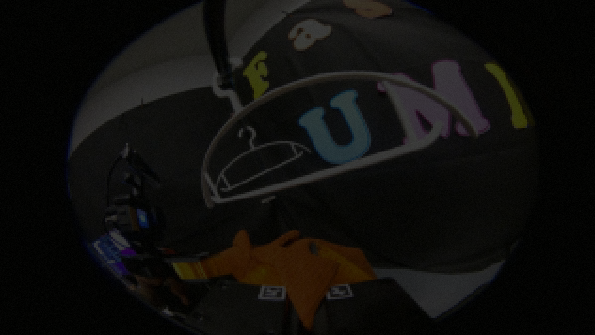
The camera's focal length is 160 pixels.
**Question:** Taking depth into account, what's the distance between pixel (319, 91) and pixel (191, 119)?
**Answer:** about 33.6 inches

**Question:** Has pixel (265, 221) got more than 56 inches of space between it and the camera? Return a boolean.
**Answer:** false

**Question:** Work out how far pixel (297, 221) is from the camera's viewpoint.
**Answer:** about 40.3 inches

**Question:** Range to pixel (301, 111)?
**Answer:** about 27.4 inches

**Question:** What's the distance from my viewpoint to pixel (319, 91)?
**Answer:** about 23.4 inches

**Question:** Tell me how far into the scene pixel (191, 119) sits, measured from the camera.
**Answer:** about 33.4 inches

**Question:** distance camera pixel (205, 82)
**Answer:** about 36.3 inches

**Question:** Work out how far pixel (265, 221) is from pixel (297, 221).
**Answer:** about 9.0 inches

